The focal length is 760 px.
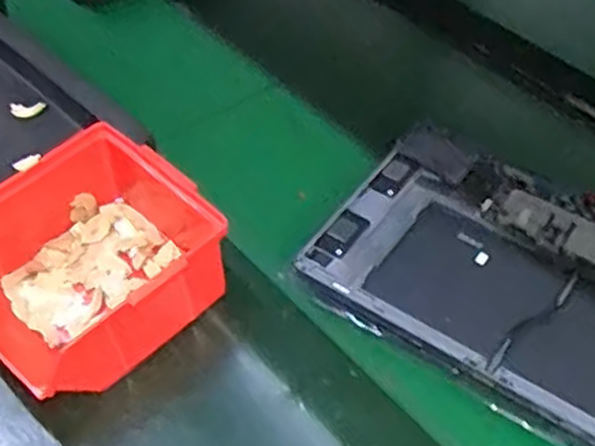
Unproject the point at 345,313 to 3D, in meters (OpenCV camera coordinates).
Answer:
(0.028, 0.052, 0.442)

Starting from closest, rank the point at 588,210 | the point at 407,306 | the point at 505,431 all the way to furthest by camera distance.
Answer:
the point at 505,431, the point at 407,306, the point at 588,210

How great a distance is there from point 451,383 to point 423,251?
0.092 metres

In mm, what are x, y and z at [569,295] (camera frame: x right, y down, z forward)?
(159, 42, 455)

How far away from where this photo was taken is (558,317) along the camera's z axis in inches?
17.50

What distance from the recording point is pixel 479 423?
40.3 cm

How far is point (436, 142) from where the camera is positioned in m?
0.528

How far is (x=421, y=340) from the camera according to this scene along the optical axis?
430mm

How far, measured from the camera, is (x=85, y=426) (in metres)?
0.411

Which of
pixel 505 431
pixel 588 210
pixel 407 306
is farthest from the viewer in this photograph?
pixel 588 210

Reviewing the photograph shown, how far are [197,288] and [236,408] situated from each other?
70mm

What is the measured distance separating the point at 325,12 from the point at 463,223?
1.102 feet

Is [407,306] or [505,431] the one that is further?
[407,306]

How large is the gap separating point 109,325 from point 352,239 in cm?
16.6

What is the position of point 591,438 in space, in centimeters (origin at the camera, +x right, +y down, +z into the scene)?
(14.9, 11.0, 39.4)

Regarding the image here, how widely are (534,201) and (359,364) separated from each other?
17.0 cm

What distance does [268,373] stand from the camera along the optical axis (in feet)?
1.401

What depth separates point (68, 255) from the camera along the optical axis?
0.475 meters

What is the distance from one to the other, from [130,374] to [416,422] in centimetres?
16.2

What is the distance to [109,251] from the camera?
0.476 m

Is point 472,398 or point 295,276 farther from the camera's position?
point 295,276

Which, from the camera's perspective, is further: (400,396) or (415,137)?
(415,137)

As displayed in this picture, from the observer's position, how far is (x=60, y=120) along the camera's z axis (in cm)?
55.0
